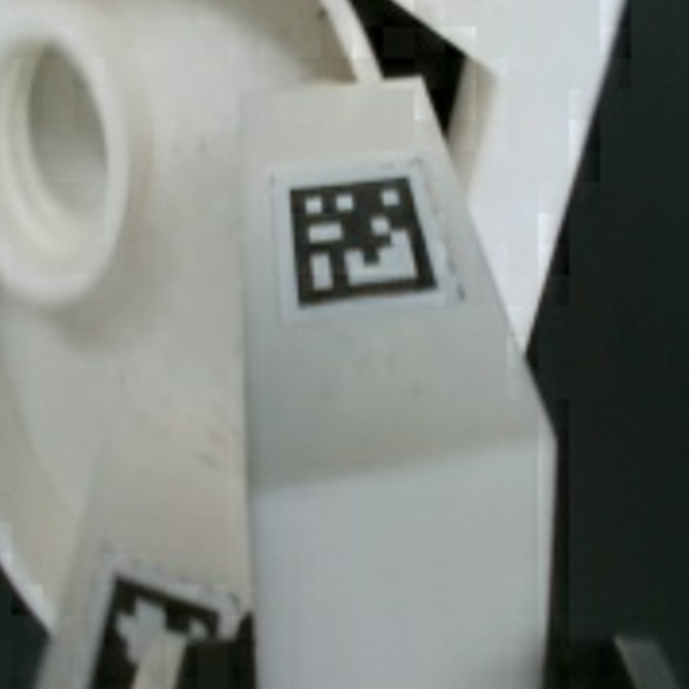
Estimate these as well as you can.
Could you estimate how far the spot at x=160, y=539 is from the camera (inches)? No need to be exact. approx. 5 inches
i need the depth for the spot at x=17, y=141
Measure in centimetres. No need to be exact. approx. 14 centimetres
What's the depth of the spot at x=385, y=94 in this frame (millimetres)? approx. 107 millimetres
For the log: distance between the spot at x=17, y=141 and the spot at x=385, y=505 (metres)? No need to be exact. approx. 0.11 metres
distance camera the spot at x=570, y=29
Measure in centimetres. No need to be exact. approx. 12 centimetres
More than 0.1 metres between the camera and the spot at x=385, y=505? no
